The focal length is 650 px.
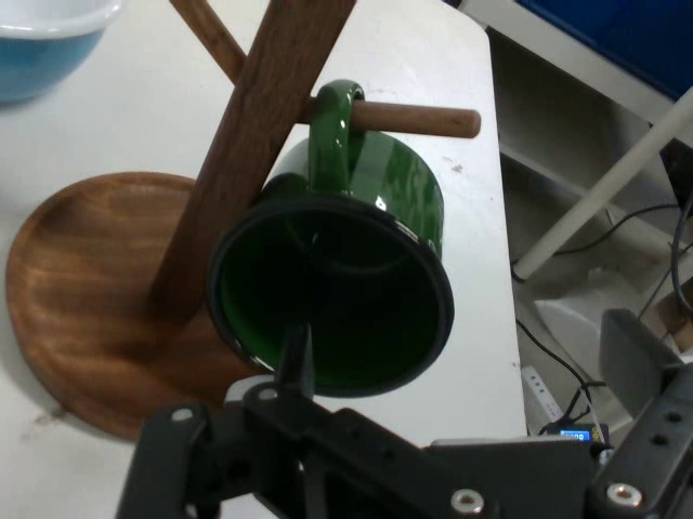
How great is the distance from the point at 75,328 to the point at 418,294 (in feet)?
0.497

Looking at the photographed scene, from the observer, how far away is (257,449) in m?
0.133

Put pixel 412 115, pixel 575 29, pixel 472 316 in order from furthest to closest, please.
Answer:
pixel 575 29 → pixel 472 316 → pixel 412 115

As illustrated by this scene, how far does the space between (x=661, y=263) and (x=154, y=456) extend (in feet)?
6.040

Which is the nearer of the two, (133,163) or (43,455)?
(43,455)

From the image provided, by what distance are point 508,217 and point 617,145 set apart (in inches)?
12.68

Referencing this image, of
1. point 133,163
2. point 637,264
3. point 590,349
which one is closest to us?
point 133,163

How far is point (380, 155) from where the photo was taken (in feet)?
0.857

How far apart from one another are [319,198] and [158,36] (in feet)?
0.988

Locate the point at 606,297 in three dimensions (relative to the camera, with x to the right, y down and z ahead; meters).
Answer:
(0.560, 0.085, 1.423)

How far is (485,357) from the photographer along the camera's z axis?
0.420 metres

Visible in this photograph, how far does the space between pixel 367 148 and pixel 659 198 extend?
1448 millimetres

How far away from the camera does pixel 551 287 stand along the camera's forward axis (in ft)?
4.849

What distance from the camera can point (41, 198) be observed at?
0.336 metres

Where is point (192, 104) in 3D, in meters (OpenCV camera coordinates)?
(-0.102, -0.102, 0.436)

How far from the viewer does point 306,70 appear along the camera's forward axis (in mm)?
218

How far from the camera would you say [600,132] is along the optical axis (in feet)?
5.312

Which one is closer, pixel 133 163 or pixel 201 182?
pixel 201 182

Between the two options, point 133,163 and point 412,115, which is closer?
point 412,115

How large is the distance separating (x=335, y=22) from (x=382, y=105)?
0.121ft

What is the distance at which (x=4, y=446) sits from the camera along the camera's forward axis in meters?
0.259

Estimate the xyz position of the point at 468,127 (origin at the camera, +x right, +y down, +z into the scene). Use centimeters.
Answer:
(4.2, -4.5, 22.5)

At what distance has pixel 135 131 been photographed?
0.396 metres
